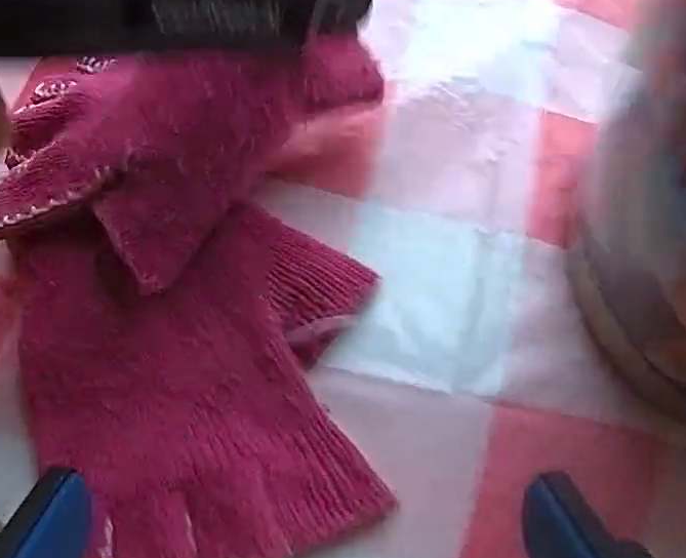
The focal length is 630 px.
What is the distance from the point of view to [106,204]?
19.7 centimetres

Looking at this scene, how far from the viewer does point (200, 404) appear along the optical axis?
18.3 cm

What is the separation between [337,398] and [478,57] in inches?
5.71

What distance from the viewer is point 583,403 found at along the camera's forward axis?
182 millimetres

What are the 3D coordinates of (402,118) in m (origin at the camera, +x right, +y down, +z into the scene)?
(0.022, -0.060, 0.229)

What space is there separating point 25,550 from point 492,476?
135mm

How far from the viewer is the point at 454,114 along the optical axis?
22.8 centimetres

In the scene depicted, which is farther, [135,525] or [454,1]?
[454,1]

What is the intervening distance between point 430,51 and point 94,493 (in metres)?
0.20

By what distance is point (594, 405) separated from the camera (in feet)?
0.60

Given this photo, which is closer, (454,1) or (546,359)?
(546,359)

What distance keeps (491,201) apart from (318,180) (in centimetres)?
6.1

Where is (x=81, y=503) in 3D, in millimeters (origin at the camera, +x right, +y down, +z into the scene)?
(-46, 39, 100)

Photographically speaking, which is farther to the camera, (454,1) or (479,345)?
(454,1)

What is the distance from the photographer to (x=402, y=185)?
0.713ft

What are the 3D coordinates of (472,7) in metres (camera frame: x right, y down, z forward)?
(0.057, -0.117, 0.251)

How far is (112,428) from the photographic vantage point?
0.598 feet

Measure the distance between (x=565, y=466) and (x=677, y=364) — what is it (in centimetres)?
4.9

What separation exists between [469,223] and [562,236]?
0.03 m

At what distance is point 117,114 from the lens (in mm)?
203

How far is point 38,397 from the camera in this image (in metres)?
0.19
